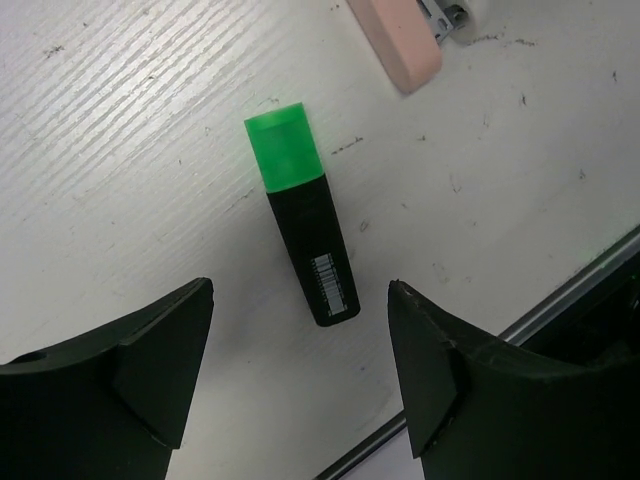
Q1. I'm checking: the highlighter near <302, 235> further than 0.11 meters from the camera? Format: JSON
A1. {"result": true}

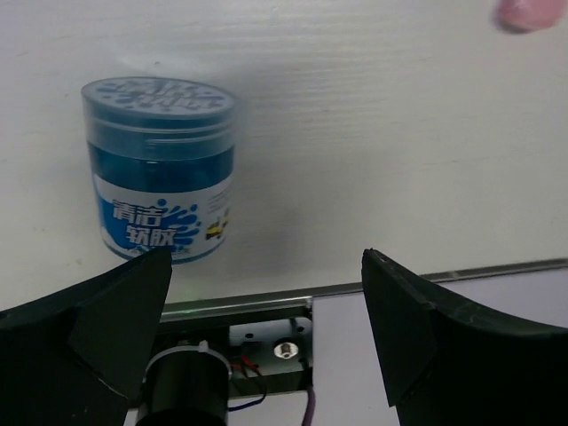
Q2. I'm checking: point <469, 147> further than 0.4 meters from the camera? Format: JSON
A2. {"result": false}

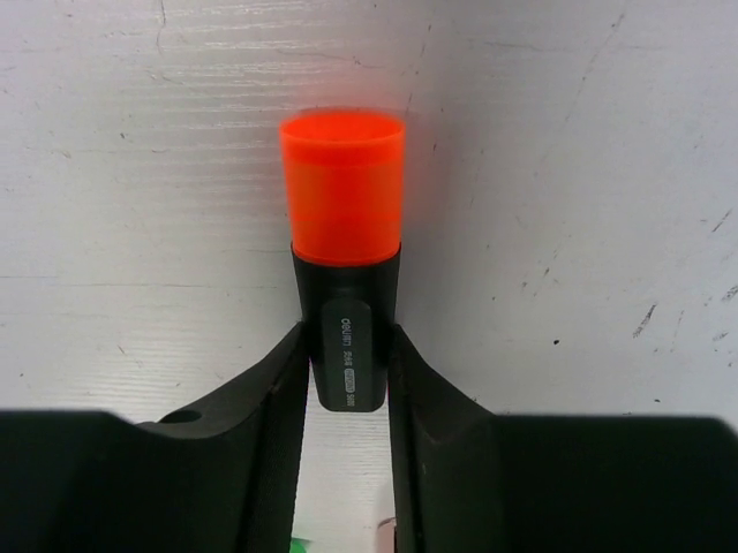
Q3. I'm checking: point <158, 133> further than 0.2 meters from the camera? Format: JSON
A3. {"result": false}

